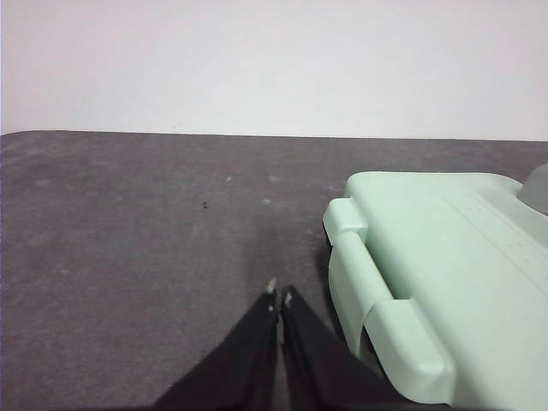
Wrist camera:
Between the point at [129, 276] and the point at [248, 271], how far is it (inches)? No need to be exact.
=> Approx. 4 inches
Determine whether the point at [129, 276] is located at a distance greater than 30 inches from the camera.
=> No
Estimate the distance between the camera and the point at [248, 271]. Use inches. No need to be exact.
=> Approx. 14 inches
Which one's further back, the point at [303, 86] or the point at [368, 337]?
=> The point at [303, 86]
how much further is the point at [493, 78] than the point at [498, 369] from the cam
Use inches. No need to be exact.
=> Approx. 22 inches
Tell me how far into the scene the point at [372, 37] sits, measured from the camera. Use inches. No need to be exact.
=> Approx. 26 inches
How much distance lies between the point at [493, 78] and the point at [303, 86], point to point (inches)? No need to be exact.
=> Approx. 14 inches
